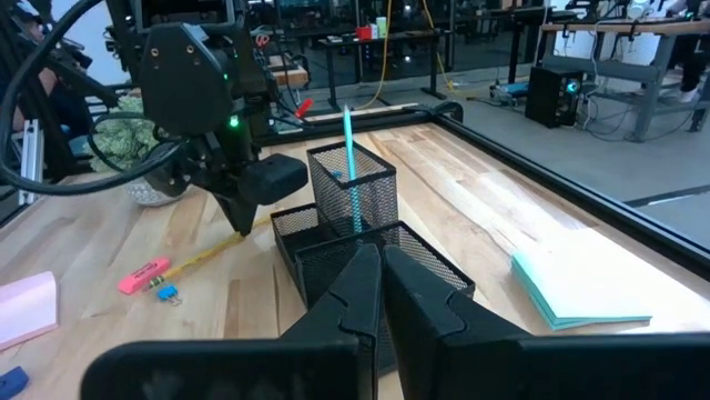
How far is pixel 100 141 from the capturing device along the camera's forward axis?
454mm

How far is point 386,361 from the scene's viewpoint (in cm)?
25.5

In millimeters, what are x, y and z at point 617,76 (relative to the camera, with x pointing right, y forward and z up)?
(2173, 2937, 990)

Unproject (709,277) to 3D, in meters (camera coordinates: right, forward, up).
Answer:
(0.304, 0.305, -0.069)

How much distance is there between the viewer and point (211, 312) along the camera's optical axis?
0.32 m

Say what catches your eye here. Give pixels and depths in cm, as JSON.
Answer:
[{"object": "thin teal pen", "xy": [351, 169], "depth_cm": 36.8}]

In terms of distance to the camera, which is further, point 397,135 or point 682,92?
point 682,92

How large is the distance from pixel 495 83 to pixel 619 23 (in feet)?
5.55

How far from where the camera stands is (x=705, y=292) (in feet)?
0.97

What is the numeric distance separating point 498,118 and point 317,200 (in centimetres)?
364.6

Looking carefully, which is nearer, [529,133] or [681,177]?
[681,177]

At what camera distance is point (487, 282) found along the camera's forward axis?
1.071 ft

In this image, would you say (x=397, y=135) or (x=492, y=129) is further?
(x=492, y=129)

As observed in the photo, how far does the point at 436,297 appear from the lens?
7.2cm

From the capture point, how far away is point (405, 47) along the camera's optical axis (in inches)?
187.61

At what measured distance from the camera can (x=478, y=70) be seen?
5198 millimetres

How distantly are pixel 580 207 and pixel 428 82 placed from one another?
16.335 ft

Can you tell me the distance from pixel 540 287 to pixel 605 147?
3072mm
